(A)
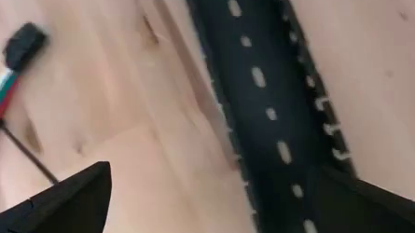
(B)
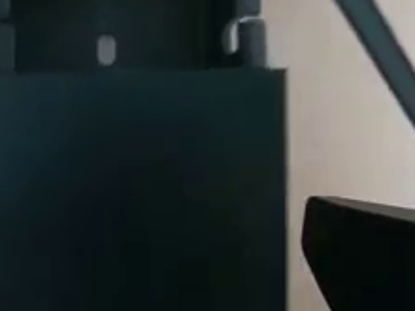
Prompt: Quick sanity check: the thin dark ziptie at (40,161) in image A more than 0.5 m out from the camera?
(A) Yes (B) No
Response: B

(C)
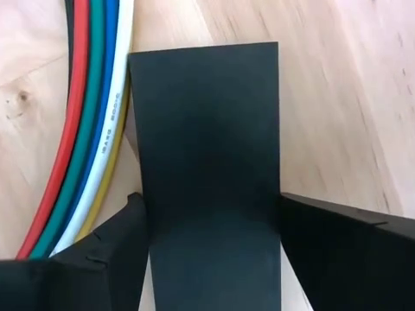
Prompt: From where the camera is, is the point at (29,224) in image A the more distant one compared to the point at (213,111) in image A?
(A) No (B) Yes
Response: A

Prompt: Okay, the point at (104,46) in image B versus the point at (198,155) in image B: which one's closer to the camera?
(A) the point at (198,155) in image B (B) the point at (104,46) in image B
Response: A

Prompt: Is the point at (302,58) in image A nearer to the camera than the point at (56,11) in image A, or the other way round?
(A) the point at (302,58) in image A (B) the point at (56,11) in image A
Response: A

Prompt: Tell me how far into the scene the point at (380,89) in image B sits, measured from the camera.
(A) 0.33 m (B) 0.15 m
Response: B

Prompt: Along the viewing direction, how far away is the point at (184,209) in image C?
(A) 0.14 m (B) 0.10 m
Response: B

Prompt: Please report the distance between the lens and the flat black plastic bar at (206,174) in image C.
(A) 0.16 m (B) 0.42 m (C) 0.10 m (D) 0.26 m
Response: C

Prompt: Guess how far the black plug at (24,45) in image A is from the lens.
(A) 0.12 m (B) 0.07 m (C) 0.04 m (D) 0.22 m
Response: D

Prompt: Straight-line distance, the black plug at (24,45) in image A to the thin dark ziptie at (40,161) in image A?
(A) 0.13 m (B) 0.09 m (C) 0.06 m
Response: B

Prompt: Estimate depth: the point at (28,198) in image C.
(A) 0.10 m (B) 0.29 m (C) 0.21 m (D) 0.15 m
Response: A

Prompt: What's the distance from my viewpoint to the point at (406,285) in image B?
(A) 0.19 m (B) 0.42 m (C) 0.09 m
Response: C

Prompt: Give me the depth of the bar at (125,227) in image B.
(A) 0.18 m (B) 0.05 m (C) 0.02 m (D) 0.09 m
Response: D

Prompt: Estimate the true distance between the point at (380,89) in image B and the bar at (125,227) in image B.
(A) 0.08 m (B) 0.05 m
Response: A

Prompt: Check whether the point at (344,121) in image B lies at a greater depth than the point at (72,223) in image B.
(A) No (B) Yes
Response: B

